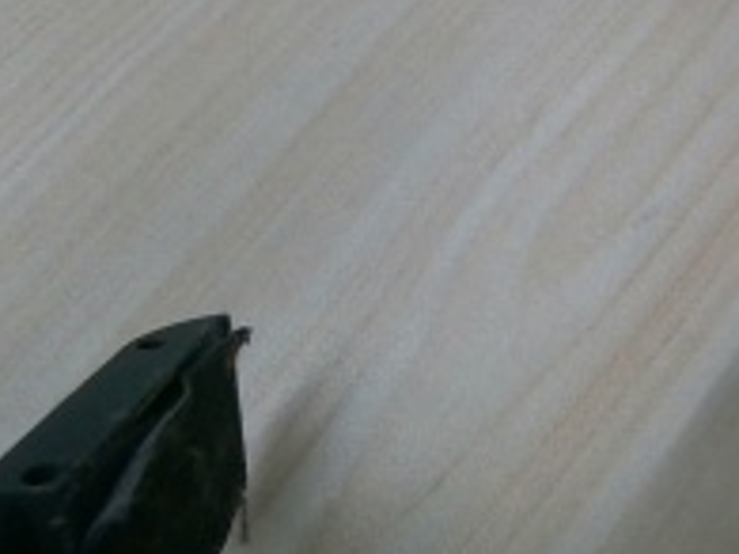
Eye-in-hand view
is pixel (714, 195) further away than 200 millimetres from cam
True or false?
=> False.
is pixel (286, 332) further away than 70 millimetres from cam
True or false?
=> True.
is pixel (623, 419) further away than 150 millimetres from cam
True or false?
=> False.
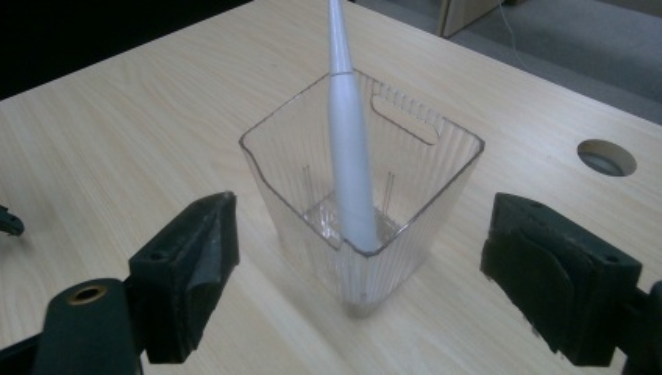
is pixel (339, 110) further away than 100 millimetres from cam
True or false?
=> True.
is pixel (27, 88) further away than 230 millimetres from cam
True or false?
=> True.
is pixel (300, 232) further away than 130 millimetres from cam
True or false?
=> True.
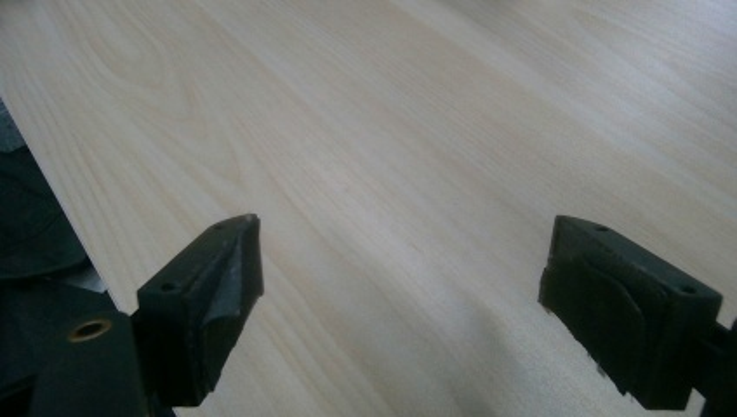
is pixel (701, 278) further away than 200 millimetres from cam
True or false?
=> False.
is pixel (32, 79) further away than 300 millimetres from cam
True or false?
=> False.
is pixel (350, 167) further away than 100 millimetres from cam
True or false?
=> True.
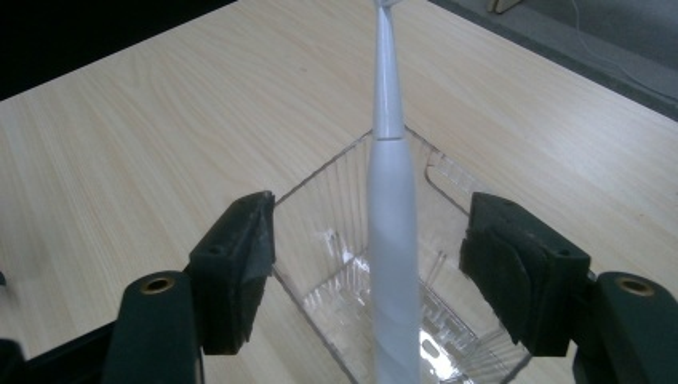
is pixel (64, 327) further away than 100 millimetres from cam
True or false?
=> True.
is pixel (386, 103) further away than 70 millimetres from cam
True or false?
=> True.
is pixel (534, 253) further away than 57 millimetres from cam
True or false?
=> True.
